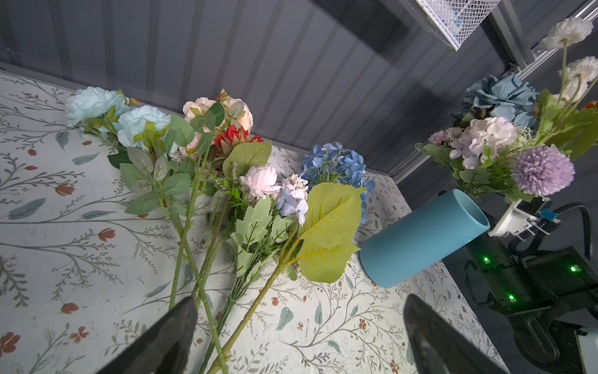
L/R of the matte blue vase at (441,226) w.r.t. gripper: right
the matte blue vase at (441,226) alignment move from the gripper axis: 227 millimeters to the right / 112 millimeters down
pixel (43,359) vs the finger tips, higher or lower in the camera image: lower
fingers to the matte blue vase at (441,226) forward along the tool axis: 205 millimeters
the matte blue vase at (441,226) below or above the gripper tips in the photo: above
